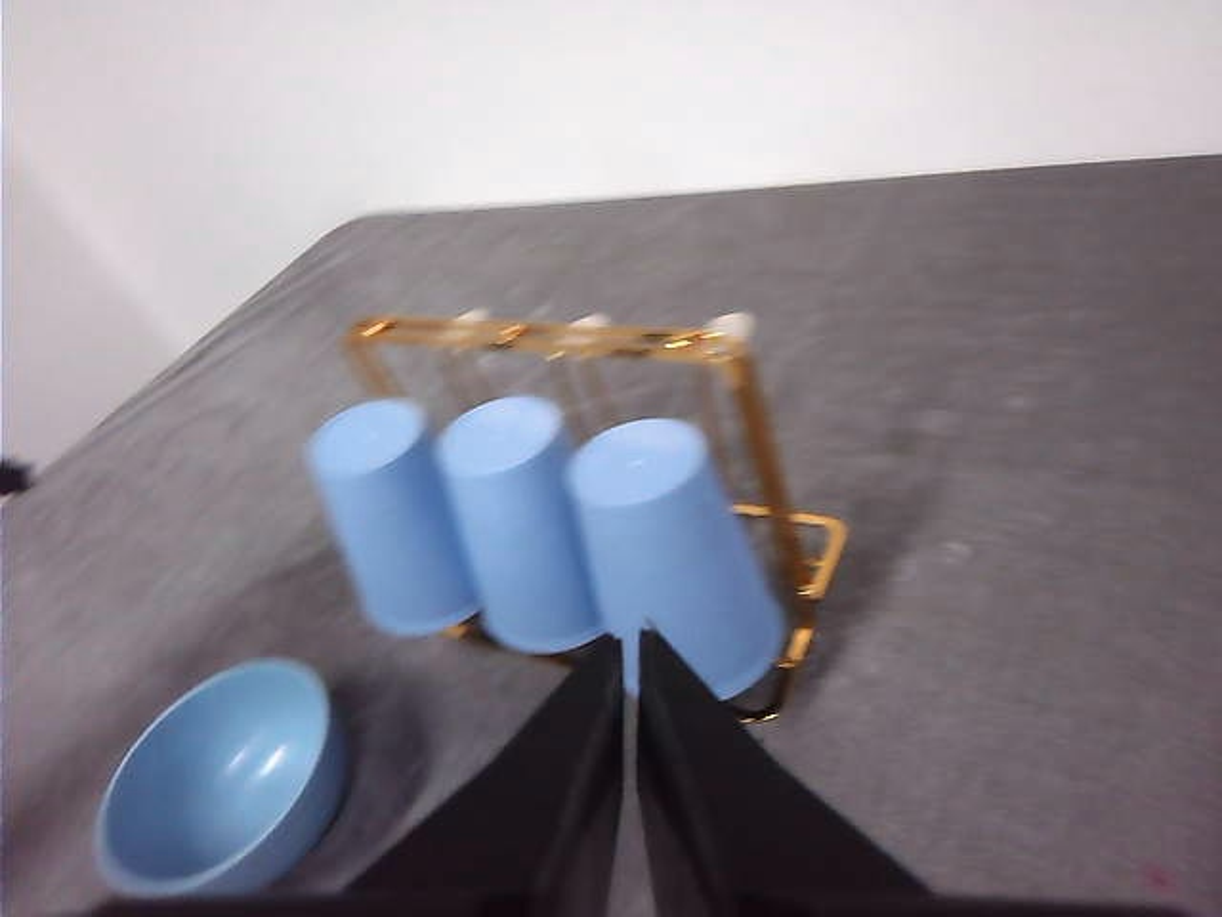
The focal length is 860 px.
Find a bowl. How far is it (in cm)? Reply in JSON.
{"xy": [220, 774], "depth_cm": 46.2}
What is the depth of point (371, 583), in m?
0.444
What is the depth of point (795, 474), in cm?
51.7
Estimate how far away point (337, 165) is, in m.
1.052
